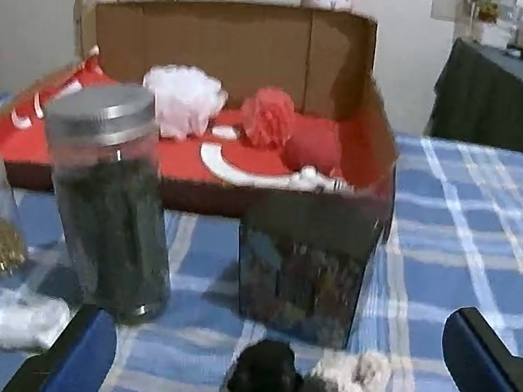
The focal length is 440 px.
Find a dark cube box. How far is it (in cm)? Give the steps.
Pixel: (306, 263)
Edge pixels: (239, 235), (364, 277)
Span in the image = √((364 − 239)² + (277 − 235)²) = 132 px
Real span ≈ 6.7 cm
Distance from the camera = focal length × real span / span in the image = 440 × 6.7 / 132 = 22.3 cm
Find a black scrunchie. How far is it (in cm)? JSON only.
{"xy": [263, 382], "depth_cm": 18.2}
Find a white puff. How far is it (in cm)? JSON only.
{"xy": [187, 95], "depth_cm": 44.2}
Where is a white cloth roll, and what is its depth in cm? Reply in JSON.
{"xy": [26, 317], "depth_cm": 20.6}
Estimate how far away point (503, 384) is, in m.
0.07
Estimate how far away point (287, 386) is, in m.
0.19
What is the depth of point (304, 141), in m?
0.41
